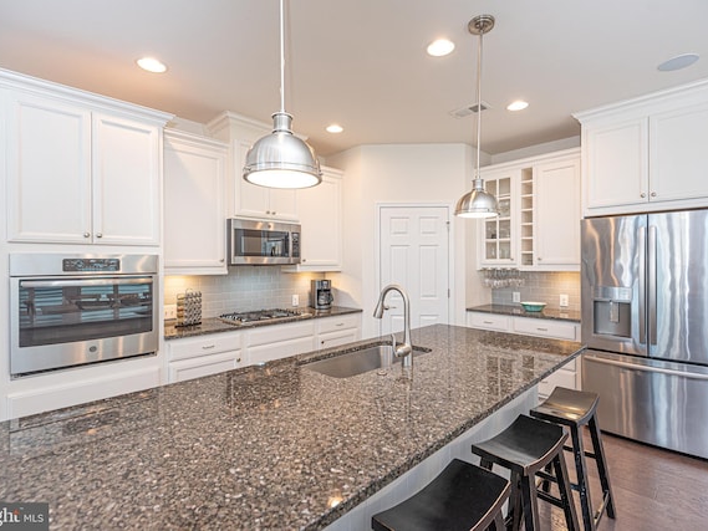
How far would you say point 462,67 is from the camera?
244cm

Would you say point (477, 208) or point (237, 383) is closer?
point (237, 383)

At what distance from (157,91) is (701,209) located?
13.2 feet

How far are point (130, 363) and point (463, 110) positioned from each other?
3.15 meters

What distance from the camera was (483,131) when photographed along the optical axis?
12.0 ft

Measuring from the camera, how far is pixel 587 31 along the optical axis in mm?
2040

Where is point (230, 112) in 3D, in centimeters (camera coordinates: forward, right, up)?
(319, -104, 130)

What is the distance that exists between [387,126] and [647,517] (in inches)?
131

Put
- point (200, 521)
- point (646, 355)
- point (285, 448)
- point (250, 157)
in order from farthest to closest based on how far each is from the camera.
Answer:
1. point (646, 355)
2. point (250, 157)
3. point (285, 448)
4. point (200, 521)

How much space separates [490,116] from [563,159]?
0.89 metres

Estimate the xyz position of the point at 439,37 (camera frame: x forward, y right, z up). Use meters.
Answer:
(2.12, 0.49, 1.30)

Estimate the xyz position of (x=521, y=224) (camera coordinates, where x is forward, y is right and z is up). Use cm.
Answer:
(388, 176, 43)

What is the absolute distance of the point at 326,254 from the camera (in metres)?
4.10

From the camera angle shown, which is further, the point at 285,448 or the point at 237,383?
the point at 237,383

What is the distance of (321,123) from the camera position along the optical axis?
3.44 meters

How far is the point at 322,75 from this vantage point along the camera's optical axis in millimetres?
2557

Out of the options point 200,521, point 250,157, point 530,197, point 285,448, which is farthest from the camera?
point 530,197

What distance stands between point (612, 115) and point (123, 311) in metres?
3.94

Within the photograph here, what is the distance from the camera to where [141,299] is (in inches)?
99.8

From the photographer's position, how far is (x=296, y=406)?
1281 millimetres

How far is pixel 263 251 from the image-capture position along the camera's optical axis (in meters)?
3.45

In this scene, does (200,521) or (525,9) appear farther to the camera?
(525,9)

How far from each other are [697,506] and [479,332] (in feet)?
4.90
